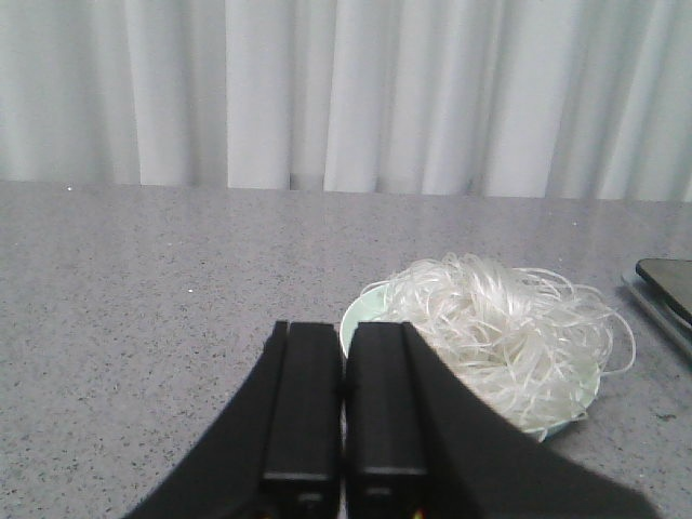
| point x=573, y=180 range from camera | 795 mm |
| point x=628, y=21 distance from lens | 701 mm |
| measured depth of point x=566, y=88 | 704 mm |
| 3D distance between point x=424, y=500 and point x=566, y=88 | 725 mm |
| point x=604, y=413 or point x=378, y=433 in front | Point x=378, y=433 |
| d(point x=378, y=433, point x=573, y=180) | 795 mm |
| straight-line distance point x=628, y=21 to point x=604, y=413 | 561 mm |
